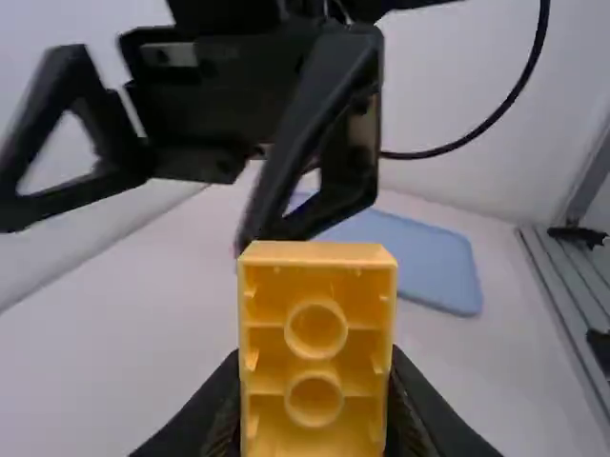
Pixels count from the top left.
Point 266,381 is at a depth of 78 mm.
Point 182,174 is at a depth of 189 mm.
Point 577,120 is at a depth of 779 mm.
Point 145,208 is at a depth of 642 mm.
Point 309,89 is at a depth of 114 mm.
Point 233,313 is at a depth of 481 mm.
